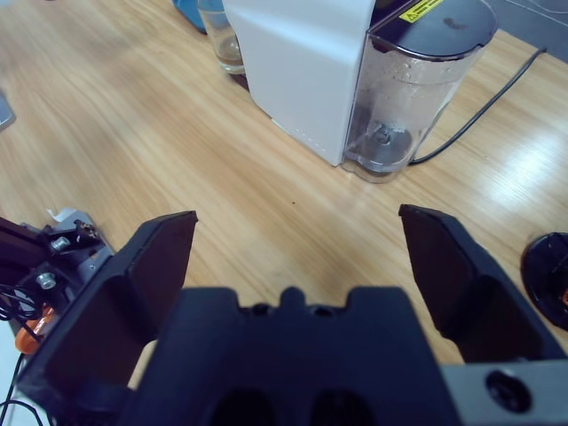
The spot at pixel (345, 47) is 6 in above the tabletop.
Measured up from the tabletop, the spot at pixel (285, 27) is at 6 in.
